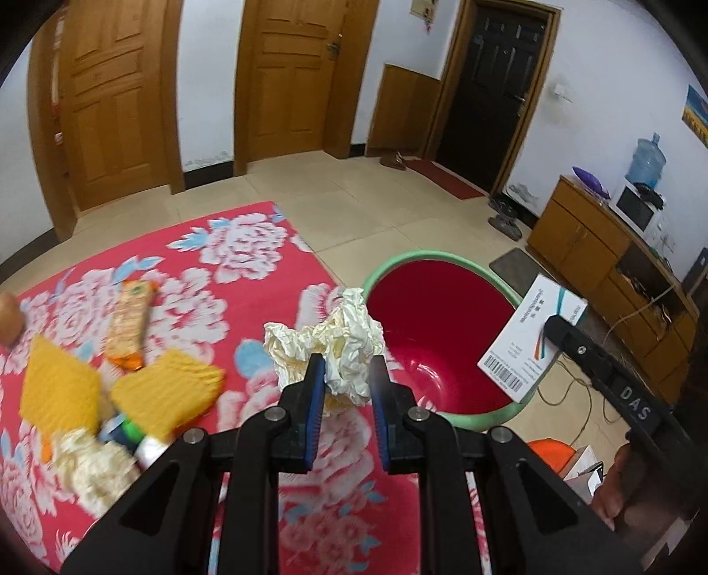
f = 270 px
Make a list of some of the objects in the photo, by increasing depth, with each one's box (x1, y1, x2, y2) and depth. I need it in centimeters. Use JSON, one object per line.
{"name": "yellow sponge cloth", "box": [111, 349, 224, 441], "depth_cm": 14.2}
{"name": "orange snack package", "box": [105, 281, 157, 371], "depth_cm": 18.5}
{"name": "red plastic basin", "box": [365, 252, 523, 429], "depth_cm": 43.2}
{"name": "wooden cabinet", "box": [528, 200, 584, 270], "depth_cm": 132.0}
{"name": "black shoe", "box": [488, 214, 522, 241], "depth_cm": 168.1}
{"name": "black shoe", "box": [488, 194, 518, 220], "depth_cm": 192.6}
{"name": "red doormat", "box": [405, 160, 484, 200], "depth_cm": 215.7}

